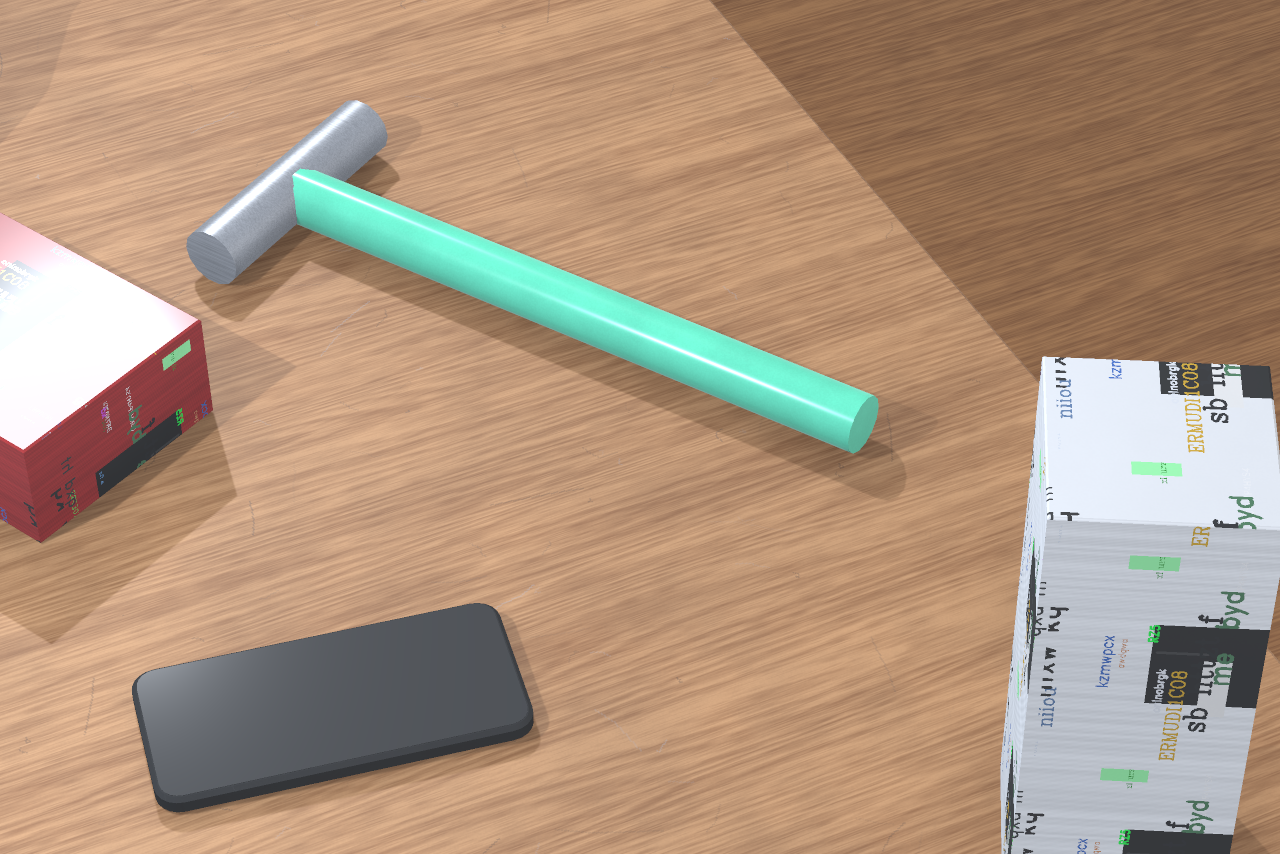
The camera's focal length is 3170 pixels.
camera proximity the hammer located at (x=510, y=281) vs the spot at (x=1024, y=643) = spot at (x=1024, y=643)
the phone located at (x=330, y=706) depth estimate (metres) = 1.17
distance camera to the spot at (x=298, y=579) (metres) = 1.23
real distance the phone located at (x=330, y=706) to the hammer located at (x=510, y=281) (metres) = 0.24
the spot at (x=189, y=131) camera depth (metres) = 1.44
depth of the spot at (x=53, y=285) (metres) = 1.28
the spot at (x=1212, y=745) range from camera (metres) = 1.02
